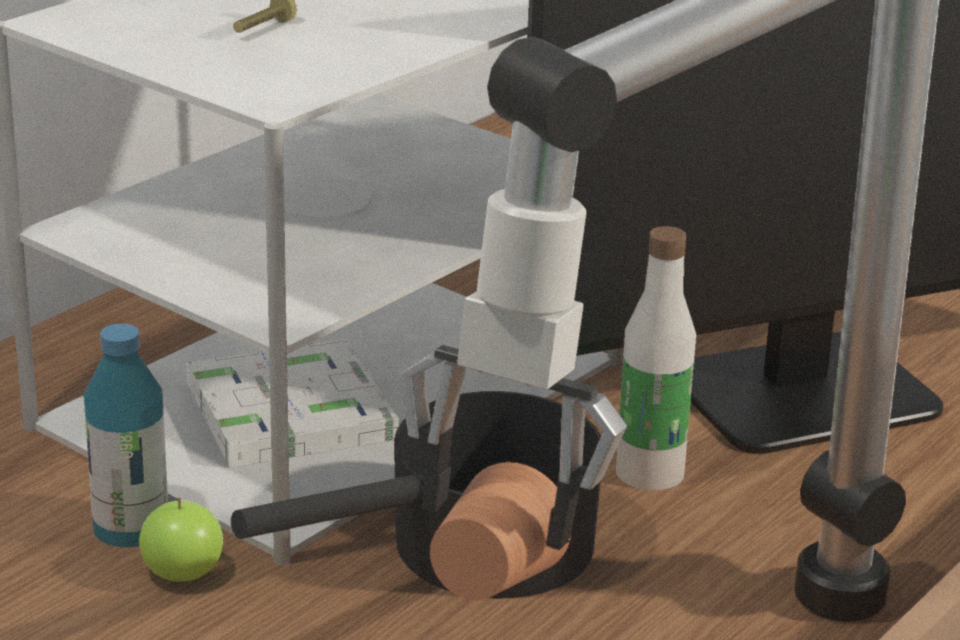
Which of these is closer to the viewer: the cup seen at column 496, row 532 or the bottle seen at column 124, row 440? The cup
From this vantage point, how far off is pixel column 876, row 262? 1.50 m
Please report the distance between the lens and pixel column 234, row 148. 1.95 m
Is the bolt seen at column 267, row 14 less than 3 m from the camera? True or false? True
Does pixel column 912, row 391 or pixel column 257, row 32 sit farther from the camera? Pixel column 912, row 391
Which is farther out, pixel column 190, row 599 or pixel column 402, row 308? Pixel column 402, row 308
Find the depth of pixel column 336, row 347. 1.95 m
